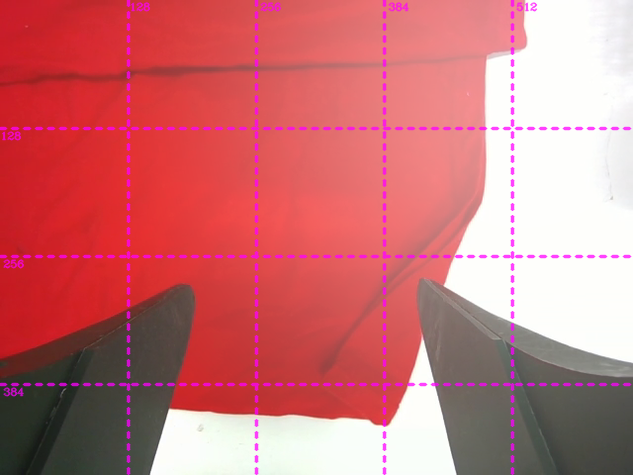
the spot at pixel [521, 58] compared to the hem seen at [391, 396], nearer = The spot at pixel [521, 58].
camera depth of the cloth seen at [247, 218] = 27 centimetres.
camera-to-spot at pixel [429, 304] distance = 14 centimetres.
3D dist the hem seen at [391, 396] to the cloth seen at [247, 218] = 16 centimetres.
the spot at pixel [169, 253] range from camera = 28 centimetres.
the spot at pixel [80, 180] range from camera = 28 centimetres.
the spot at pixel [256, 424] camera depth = 30 centimetres.
